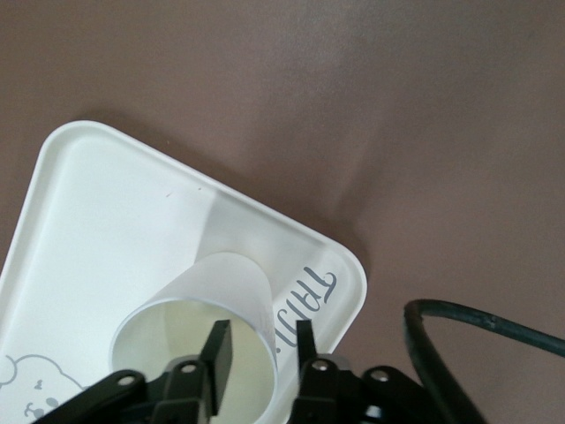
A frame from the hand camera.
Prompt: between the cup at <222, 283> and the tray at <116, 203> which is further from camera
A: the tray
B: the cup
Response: A

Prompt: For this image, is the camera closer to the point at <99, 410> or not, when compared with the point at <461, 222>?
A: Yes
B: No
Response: A

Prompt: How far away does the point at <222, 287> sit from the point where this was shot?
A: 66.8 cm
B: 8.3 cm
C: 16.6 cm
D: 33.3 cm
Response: C

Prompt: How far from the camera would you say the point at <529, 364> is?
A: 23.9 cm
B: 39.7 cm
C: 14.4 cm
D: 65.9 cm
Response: A

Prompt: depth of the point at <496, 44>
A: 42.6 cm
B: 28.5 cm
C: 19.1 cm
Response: C

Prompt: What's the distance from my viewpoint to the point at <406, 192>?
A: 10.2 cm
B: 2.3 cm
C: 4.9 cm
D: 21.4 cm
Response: D

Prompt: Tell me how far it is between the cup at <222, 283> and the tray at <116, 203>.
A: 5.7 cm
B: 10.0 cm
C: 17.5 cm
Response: B

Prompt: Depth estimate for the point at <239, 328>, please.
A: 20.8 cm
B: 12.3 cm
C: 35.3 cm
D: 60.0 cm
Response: A

